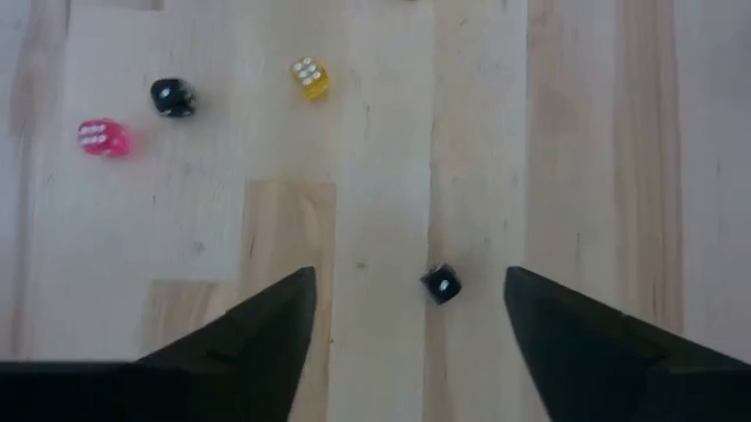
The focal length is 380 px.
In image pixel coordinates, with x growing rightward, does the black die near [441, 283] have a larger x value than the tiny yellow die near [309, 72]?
yes
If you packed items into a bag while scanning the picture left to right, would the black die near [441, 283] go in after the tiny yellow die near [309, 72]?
yes
